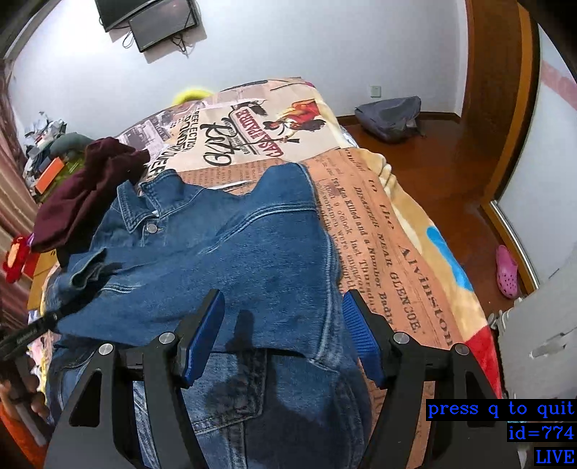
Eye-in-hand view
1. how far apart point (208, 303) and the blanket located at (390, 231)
Around 20.1cm.
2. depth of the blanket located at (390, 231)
Around 22.3cm.
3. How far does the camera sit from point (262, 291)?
Around 14.7cm.
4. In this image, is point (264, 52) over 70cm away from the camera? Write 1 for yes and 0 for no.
1
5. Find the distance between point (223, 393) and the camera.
Around 10.8cm.
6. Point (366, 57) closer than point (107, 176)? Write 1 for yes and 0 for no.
0
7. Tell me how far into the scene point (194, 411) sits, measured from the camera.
Around 10.0cm.
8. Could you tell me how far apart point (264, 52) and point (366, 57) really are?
Around 65.9cm.
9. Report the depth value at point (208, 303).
Around 9.8cm.
